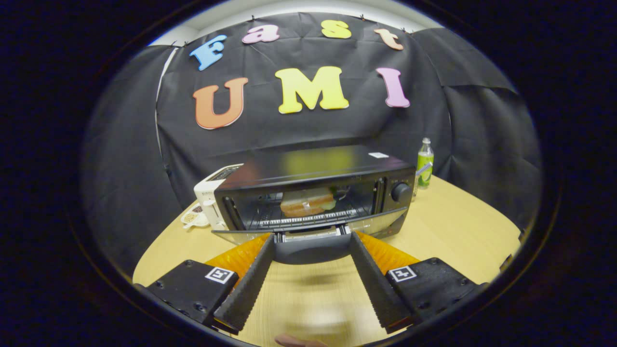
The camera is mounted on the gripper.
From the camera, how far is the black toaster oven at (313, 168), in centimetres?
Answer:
About 24.3 cm from the camera.
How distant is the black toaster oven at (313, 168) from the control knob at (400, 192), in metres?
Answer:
About 0.143 m, straight-line.
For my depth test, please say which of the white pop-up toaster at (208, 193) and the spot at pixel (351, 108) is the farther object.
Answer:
Farther: the spot at pixel (351, 108)
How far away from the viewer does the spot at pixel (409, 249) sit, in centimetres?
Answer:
Maybe 24.5 cm.
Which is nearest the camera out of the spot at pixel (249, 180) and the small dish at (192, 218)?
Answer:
The spot at pixel (249, 180) is in front.
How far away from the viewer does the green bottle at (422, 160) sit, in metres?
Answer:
Depth: 0.434 m.
